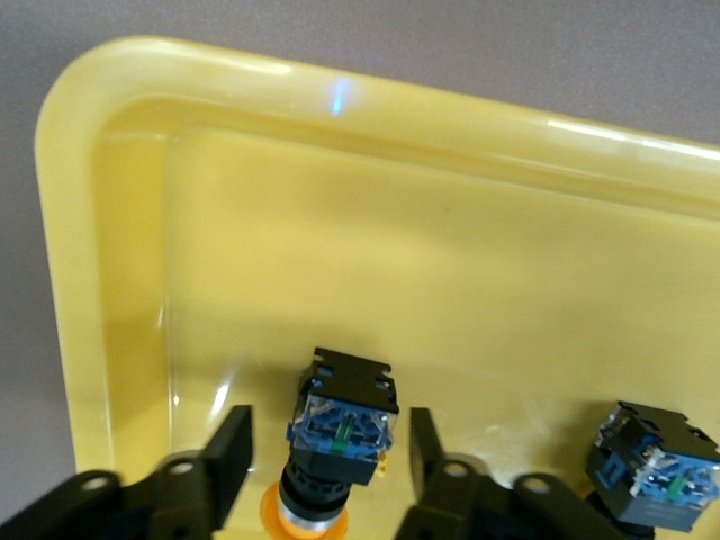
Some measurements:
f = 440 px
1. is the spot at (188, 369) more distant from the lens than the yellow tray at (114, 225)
yes
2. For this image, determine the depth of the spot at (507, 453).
20.2 centimeters
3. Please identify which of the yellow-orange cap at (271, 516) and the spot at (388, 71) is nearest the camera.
the spot at (388, 71)
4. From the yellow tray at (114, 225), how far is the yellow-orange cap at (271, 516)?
13.2 centimeters
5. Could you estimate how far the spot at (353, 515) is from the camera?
21.8 centimeters
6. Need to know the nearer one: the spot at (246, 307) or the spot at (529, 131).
the spot at (529, 131)
